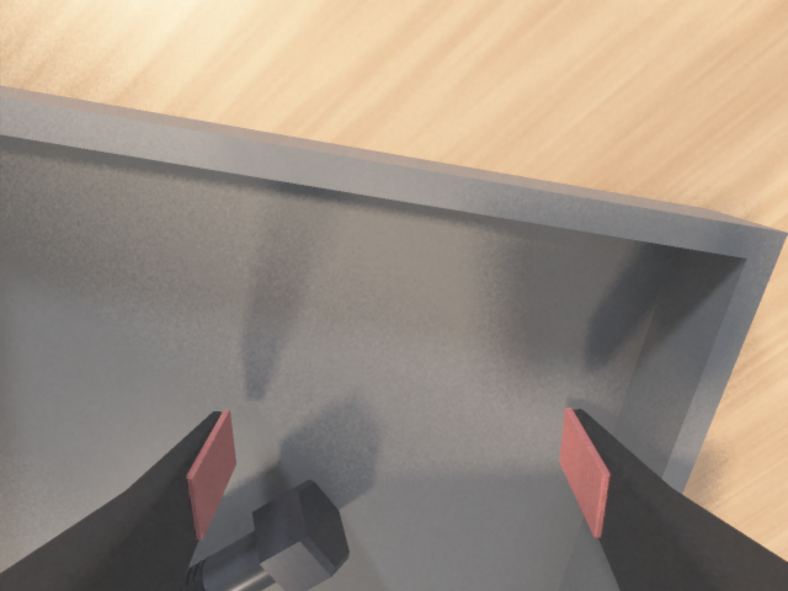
To center on the bolt @ 282,547, the arm must translate left.
Lining my fingers up with the point at 594,31 takes a sideways move of 5 centimeters right.
The distance from the camera to the bolt @ 282,547 is 14 centimeters.
